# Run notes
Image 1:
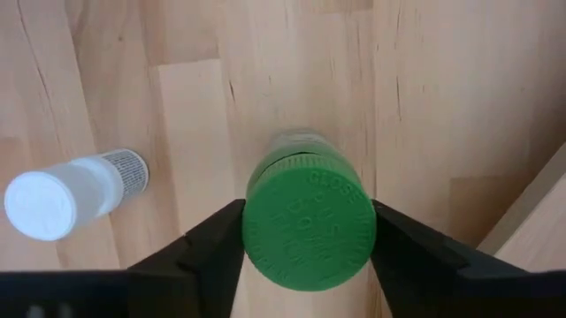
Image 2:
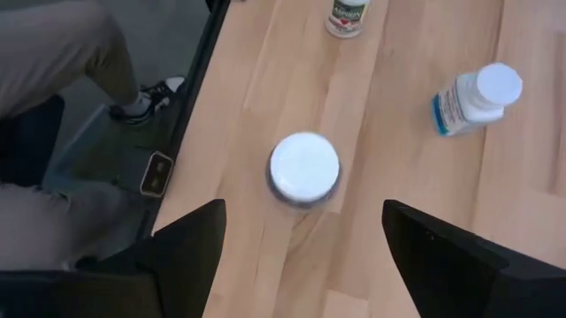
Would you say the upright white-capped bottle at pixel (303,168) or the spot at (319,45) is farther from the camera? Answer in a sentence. It would be the spot at (319,45).
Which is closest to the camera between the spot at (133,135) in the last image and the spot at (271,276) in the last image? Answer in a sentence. The spot at (271,276) in the last image is nearer.
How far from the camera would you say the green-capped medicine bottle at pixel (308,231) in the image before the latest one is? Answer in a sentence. The green-capped medicine bottle at pixel (308,231) in the image before the latest one sits about 8.7 centimetres away.
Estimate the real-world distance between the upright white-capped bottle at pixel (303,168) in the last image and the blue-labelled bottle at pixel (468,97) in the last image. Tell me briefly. Just about 17.8 centimetres.
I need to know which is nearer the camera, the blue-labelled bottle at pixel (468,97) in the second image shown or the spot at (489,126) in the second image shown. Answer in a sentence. The blue-labelled bottle at pixel (468,97) in the second image shown is closest.
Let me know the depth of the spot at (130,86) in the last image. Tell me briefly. Roughly 82.4 centimetres from the viewpoint.
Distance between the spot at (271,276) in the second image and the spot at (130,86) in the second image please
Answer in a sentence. I'd say 75.6 centimetres.
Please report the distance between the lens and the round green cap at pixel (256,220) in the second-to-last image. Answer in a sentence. The depth is 8.7 centimetres.
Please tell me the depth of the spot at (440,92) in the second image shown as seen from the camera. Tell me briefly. 31.0 centimetres.
